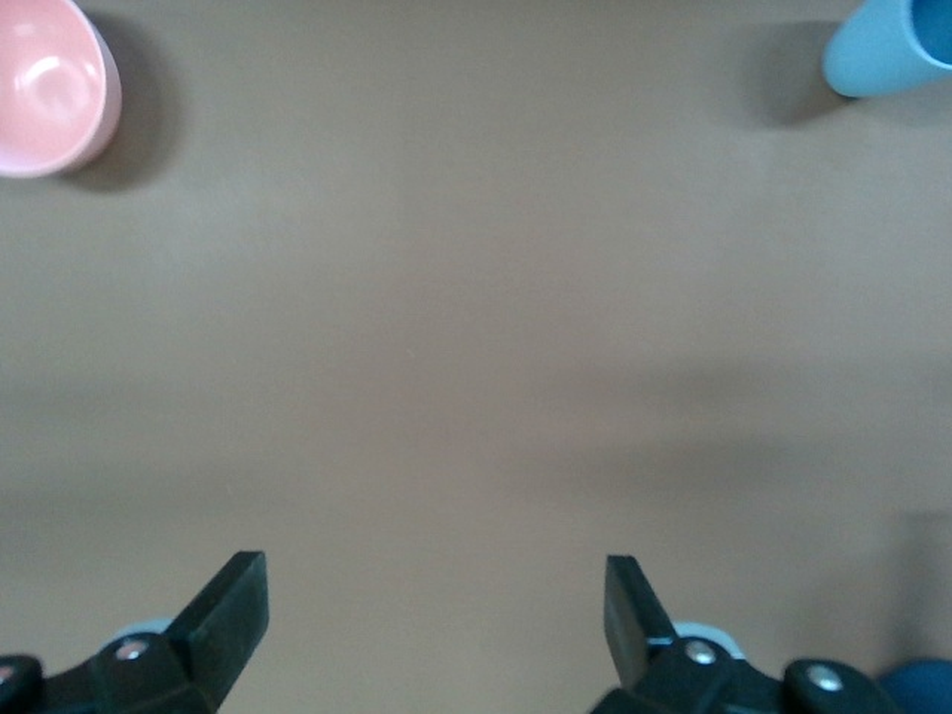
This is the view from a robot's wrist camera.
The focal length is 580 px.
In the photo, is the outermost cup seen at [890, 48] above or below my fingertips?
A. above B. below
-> A
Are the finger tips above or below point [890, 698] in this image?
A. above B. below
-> A
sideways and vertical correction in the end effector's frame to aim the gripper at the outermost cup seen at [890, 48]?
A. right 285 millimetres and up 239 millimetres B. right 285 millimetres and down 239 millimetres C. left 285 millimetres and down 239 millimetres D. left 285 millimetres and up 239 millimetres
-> A
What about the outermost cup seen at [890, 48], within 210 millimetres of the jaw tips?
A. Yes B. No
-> B
